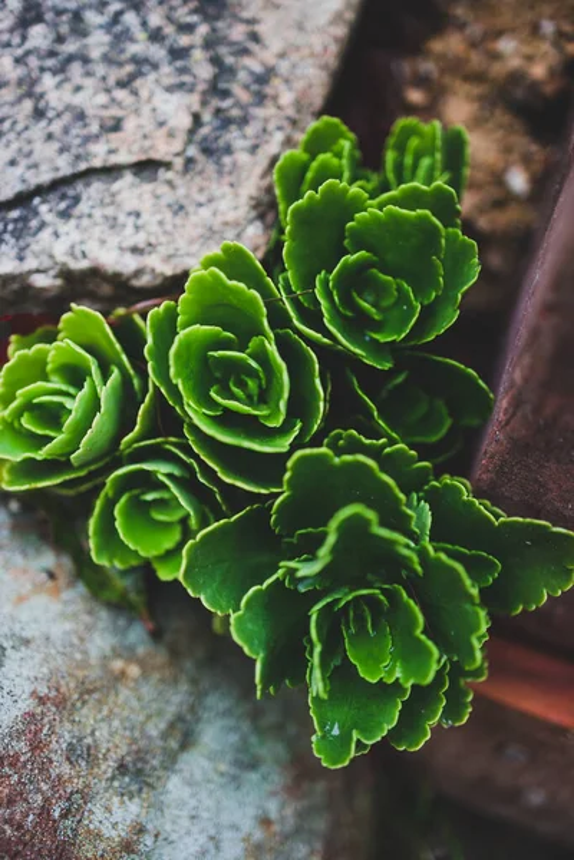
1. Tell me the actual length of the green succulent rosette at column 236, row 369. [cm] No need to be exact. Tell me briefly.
About 5 centimetres, I think.
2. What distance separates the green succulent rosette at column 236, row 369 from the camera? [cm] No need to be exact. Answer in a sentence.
I'd estimate 25 centimetres.
